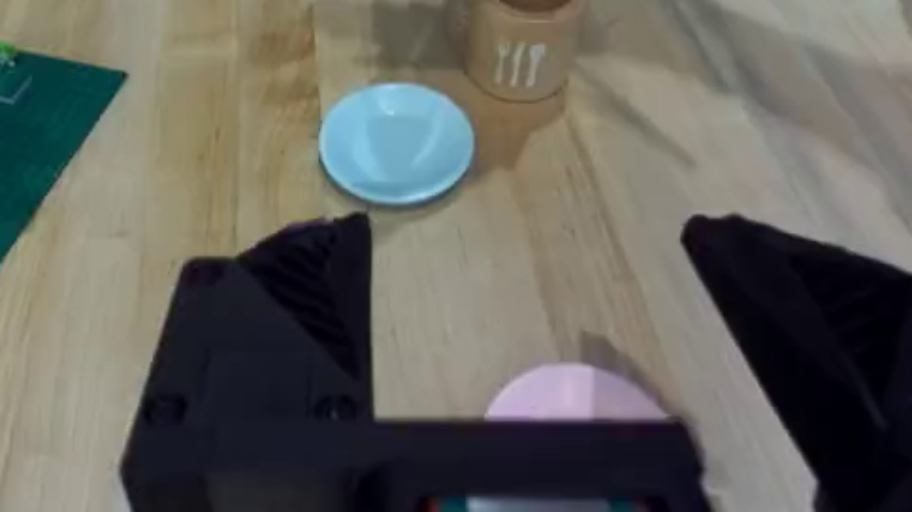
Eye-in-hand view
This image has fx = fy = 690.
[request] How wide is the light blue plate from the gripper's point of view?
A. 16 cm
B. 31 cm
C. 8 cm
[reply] C
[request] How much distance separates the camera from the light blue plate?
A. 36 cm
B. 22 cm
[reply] A
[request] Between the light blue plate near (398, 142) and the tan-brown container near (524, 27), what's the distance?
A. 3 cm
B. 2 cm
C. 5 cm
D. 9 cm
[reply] D
